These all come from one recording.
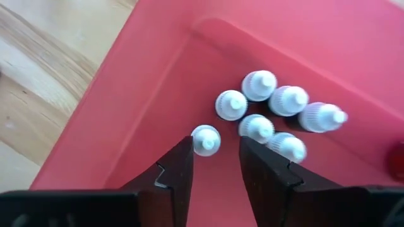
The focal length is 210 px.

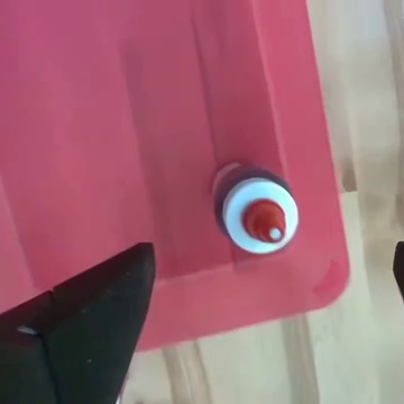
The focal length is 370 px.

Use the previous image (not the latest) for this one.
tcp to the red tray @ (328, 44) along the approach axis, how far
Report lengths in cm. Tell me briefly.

Looks like 6.6 cm.

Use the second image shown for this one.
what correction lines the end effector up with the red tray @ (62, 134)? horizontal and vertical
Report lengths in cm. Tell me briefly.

About 12.1 cm to the left and 1.8 cm up.

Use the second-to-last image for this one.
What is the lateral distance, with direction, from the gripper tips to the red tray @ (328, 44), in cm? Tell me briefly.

That's 8.5 cm to the right.

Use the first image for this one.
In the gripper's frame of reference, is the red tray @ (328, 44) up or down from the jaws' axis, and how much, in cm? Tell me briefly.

5.1 cm up.

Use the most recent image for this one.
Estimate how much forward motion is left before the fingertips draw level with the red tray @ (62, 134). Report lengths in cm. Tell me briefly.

Approx. 11.6 cm.

